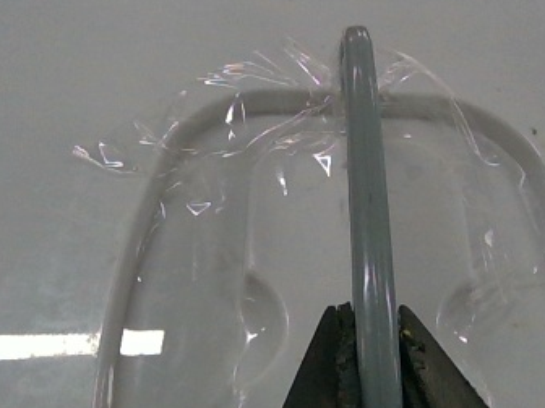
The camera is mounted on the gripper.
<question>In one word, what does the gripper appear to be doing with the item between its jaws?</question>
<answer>Holding</answer>
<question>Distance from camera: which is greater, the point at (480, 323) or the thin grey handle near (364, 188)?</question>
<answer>the point at (480, 323)</answer>
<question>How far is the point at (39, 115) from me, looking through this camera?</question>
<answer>about 6.2 inches</answer>
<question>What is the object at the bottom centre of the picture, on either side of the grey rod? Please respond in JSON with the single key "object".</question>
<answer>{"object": "black gripper jaws"}</answer>
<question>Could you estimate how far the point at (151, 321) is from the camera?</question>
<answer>about 5.1 inches</answer>
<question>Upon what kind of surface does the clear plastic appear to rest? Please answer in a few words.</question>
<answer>A smooth grey surface</answer>
